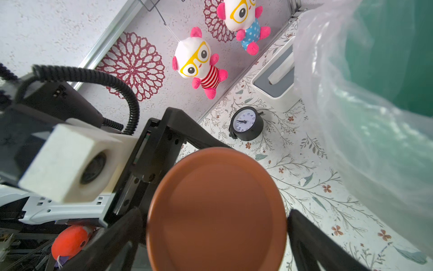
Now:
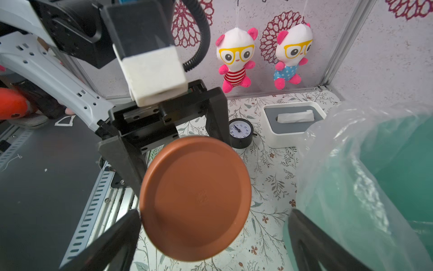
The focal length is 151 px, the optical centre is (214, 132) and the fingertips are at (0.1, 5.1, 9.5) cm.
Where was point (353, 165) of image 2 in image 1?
[336, 93]
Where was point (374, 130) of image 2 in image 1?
[352, 22]
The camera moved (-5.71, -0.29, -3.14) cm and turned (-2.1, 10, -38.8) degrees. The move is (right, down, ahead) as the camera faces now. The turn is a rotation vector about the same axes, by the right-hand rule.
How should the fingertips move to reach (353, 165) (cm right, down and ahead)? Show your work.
Match in image 1: (336, 93)
Lens distortion: small
With the camera's turn undone = (336, 93) rotated by (2.1, -10, 38.8) degrees = (298, 160)
Parallax in x = 298 - 353 = -55 px
Pixels from centre = 298 - 214 = 84 px
Depth = (focal length * move right - pixels from centre * move ahead) / parallax = (151 * (-5.71) - 84 * (-3.14)) / (-55) = (-862.21 - (-263.76)) / (-55) = -598.45 / (-55) = 10.9 cm
Right of the camera ~ 10.1 cm
Down from the camera ~ 2.2 cm
From the fingertips = (right, down, depth) - fingertips = (10.1, 2.2, 10.9) - (0.1, 5.1, 9.5) = (10.0, -2.9, 1.4) cm
Between the fingers? no
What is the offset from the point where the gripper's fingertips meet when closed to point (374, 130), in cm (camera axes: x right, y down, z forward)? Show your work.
Match in image 1: (352, 22)
Lens distortion: small, but non-square pixels can throw off triangulation
Estimated depth ~ 16.2 cm
Right of the camera = (x - centre x) * depth / focal length = (374 - 214) * 16.2 / 151 = 17.2 cm
Down from the camera = (y - centre y) * depth / focal length = (130 - 132) * 16.2 / 151 = -0.2 cm
From the fingertips = (right, down, depth) - fingertips = (17.2, -0.2, 16.2) - (0.1, 5.1, 9.5) = (17.1, -5.3, 6.7) cm
Between the fingers? no
